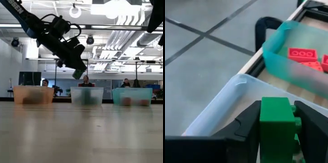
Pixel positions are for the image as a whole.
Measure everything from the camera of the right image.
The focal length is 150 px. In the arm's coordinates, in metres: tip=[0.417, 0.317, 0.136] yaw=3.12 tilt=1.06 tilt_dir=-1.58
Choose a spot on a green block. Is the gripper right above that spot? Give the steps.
Green block: pixel (277, 123)
Going straight down, the gripper lands at: (280, 108)
Offset right in the image ≈ -0.004 m
Offset up in the image ≈ -0.022 m
Image right, in the arm's axes = (cos(yaw), sin(yaw)) = (cos(3.12), sin(3.12)) = (-1.000, 0.022)
Image up, in the arm's axes = (-sin(yaw), cos(yaw)) = (-0.022, -1.000)
Move = offset right × image right + offset up × image up = -0.004 × (-1.000, 0.022) + (-0.022) × (-0.022, -1.000) = (0.004, 0.022) m
Goal = tip + move = (0.417, 0.317) + (0.004, 0.022) = (0.421, 0.339) m
Distance to move = √(0.004² + 0.022²) = 0.022 m
Lined up (within 0.02 m)? 0.022 ≥ 0.02, so no
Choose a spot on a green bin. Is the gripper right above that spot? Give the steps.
Green bin: pixel (277, 49)
Going straight down, the gripper lands at: (280, 108)
Offset right in the image ≈ 0.011 m, ignoring height (the point only appears left of the landing spot because of the viewpoint)
Offset up in the image ≈ 0.227 m
Image right, in the arm's axes = (cos(yaw), sin(yaw)) = (cos(3.12), sin(3.12)) = (-1.000, 0.022)
Image up, in the arm's axes = (-sin(yaw), cos(yaw)) = (-0.022, -1.000)
Move = offset right × image right + offset up × image up = 0.011 × (-1.000, 0.022) + 0.227 × (-0.022, -1.000) = (-0.016, -0.227) m
Goal = tip + move = (0.417, 0.317) + (-0.016, -0.227) = (0.401, 0.090) m
Distance to move = √((-0.016)² + (-0.227)²) = 0.228 m
Lined up (within 0.02 m)? 0.228 ≥ 0.02, so no
